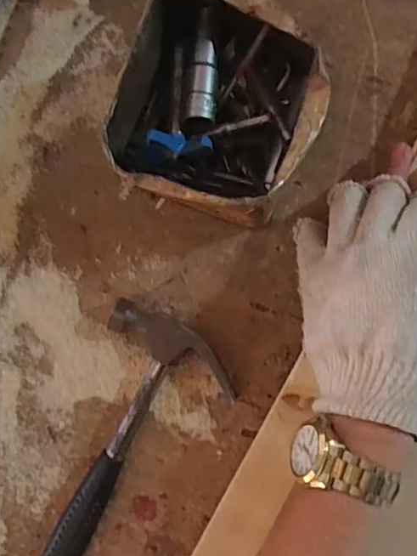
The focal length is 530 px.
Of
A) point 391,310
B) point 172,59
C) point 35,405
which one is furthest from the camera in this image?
point 35,405

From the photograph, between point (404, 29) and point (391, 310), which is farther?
point (404, 29)

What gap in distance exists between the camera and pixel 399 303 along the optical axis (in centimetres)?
27.3

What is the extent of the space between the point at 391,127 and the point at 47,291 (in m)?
0.266

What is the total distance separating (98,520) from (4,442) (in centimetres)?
8.5

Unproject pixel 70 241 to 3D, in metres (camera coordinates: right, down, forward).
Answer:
(-0.099, -0.027, 0.376)

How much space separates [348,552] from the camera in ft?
0.917

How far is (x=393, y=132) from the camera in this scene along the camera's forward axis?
35.6cm

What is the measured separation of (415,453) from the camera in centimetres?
31.8

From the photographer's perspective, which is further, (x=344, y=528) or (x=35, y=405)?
(x=35, y=405)

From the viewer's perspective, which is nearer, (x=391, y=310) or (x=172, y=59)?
(x=391, y=310)

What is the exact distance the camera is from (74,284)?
0.375 m

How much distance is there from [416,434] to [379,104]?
0.216m

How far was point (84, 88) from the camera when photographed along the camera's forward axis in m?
0.378

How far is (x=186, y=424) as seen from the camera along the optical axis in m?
0.362

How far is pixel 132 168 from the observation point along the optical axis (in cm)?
35.8

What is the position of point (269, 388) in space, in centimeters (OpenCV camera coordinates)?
(4.1, 7.4, 35.8)

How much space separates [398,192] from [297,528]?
0.195 m

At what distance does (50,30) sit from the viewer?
38.3 cm

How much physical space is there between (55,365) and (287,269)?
0.574 feet

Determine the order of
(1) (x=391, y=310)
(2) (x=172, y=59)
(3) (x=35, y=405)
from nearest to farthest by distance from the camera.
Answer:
1. (1) (x=391, y=310)
2. (2) (x=172, y=59)
3. (3) (x=35, y=405)

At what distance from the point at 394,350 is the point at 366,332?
0.016 metres

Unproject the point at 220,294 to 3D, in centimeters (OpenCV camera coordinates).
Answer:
(0.8, 1.1, 36.5)
